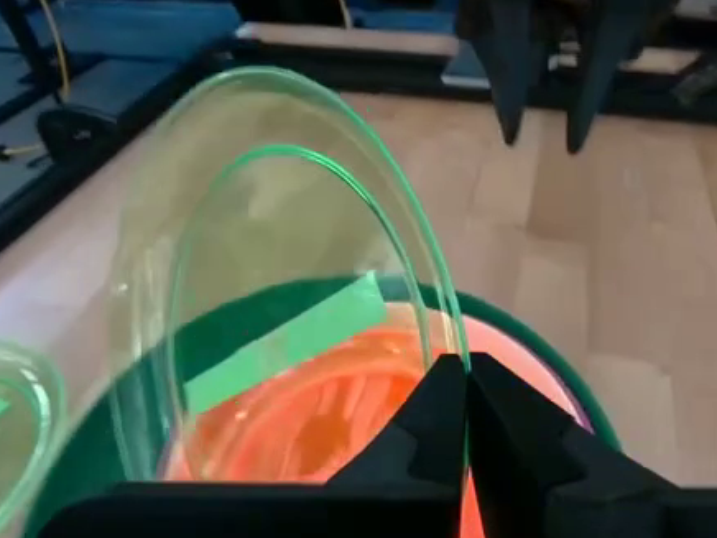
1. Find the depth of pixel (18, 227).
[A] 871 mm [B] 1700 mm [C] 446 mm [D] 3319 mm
C
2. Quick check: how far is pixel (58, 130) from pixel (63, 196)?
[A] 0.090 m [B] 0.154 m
A
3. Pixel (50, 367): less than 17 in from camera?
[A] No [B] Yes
B
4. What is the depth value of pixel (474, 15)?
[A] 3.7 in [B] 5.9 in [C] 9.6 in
C
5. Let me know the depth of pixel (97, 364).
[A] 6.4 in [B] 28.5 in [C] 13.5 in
C
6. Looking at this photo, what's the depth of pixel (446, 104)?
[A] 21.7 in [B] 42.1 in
A
